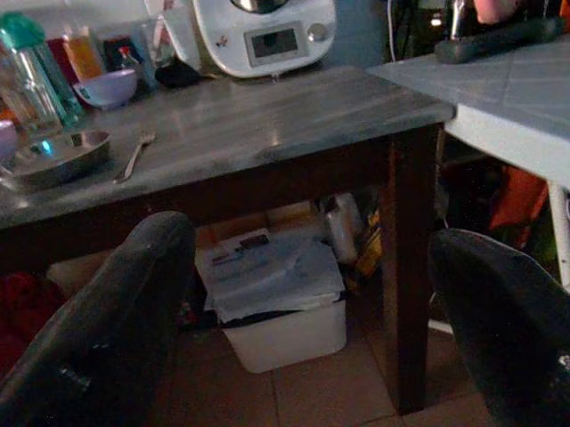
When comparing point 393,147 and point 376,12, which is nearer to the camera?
point 393,147

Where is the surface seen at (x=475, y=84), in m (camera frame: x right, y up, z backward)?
(0.255, 0.176, -0.488)

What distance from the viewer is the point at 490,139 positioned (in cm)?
38.9

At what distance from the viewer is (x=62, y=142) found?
515mm

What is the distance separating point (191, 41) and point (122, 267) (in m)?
0.956

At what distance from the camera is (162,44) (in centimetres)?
89.0

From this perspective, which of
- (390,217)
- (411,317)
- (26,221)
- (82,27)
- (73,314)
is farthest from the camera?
(82,27)

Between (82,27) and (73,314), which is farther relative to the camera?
(82,27)

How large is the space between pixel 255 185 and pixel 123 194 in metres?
0.147

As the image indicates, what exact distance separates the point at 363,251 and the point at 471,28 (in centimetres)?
57.0

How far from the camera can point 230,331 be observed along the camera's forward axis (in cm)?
88.3

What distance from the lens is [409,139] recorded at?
0.446 metres

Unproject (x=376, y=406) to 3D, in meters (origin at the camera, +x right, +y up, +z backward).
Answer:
(0.213, -0.461, -0.862)

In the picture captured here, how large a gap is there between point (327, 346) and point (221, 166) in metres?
0.737

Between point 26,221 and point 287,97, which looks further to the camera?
point 287,97

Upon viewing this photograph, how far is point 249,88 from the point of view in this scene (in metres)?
0.721

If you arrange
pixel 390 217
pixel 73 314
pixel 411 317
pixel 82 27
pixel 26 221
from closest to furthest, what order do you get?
pixel 73 314, pixel 26 221, pixel 390 217, pixel 411 317, pixel 82 27

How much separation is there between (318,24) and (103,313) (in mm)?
795

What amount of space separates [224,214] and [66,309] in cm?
39.2

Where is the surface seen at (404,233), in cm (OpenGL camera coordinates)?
(17.5, -2.9, -53.9)

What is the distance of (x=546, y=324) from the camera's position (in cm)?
6.3

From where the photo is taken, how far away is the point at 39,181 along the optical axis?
0.418 meters

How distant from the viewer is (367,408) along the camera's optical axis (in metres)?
0.860
